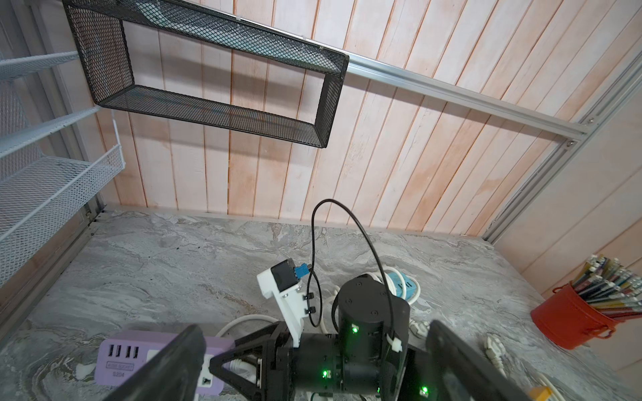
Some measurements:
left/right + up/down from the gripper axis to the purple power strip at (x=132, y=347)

237 mm to the left / 197 mm down

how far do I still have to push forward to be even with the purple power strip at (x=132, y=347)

119 mm

